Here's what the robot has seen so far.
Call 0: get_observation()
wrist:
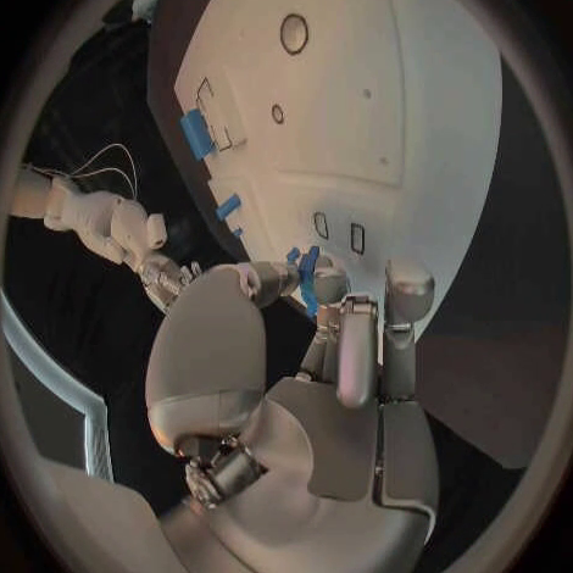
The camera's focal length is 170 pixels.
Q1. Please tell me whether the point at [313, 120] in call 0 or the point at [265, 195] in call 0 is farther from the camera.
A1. point at [265, 195] in call 0

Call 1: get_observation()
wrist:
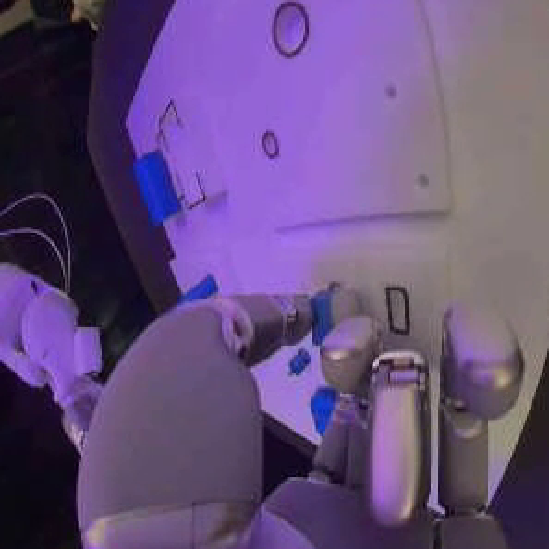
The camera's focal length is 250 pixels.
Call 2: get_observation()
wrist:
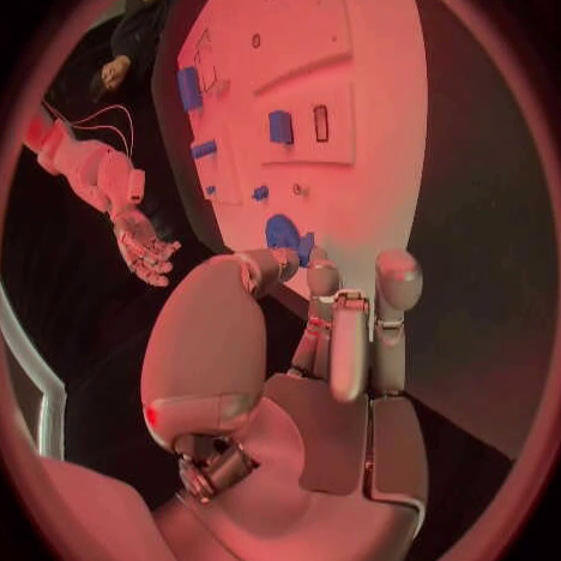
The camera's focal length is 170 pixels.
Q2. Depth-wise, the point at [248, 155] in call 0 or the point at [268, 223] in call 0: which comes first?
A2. point at [248, 155] in call 0

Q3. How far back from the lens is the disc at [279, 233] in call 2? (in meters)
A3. 0.203

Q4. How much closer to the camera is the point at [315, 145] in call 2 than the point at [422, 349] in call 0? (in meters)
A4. 0.026

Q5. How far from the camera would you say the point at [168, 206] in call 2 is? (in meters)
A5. 0.582

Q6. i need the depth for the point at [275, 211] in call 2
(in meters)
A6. 0.212

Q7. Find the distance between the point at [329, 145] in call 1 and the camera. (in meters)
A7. 0.116

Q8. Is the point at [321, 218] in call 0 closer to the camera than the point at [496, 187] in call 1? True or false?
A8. false

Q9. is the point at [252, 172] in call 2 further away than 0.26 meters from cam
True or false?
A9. false

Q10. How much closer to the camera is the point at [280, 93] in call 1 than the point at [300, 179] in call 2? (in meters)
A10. 0.032

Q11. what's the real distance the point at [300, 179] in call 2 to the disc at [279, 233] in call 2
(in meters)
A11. 0.062

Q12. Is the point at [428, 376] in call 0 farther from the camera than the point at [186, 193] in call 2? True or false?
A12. false

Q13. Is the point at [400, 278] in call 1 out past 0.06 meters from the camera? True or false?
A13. true

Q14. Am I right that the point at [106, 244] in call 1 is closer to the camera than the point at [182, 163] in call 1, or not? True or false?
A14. false

